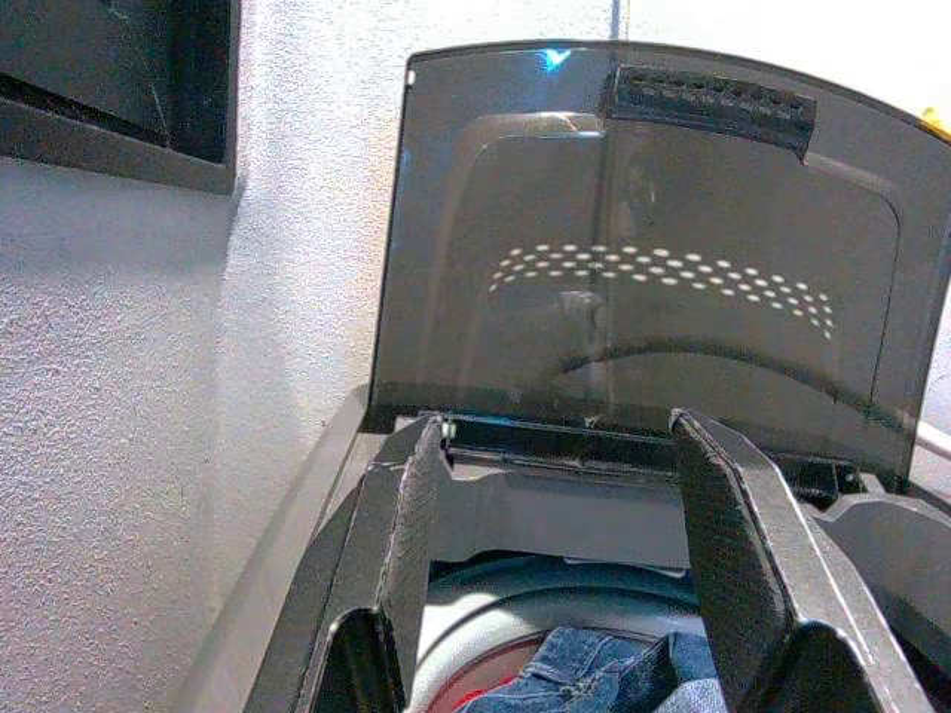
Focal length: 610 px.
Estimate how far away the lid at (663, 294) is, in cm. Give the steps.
Real span: about 27.7 cm
Opposite edges: (647, 433), (692, 51)
Span in the image = sqrt((692 - 647)^2 + (433 - 51)^2) = 385 px
Distance = focal length * real span / span in the image = 610 * 27.7 / 385 = 43.9 cm
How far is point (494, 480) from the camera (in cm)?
42.5
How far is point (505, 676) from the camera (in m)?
0.435
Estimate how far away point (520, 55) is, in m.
0.410
